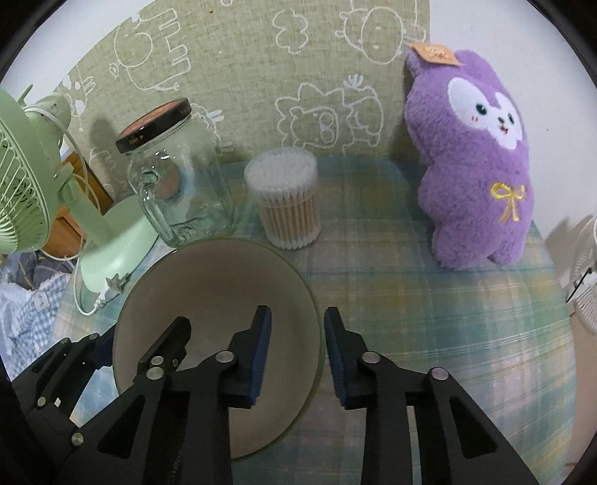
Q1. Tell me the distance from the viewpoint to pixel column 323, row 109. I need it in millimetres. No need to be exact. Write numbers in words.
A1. two hundred twenty-three millimetres

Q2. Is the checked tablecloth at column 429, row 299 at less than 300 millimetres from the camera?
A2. yep

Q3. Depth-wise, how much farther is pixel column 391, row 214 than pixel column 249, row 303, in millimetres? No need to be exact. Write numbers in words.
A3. seventy-nine millimetres

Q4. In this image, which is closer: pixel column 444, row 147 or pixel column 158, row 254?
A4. pixel column 444, row 147

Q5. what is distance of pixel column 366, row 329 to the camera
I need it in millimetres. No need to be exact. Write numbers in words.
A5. one hundred sixty millimetres

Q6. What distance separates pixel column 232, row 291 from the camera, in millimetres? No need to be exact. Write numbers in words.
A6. one hundred forty-three millimetres

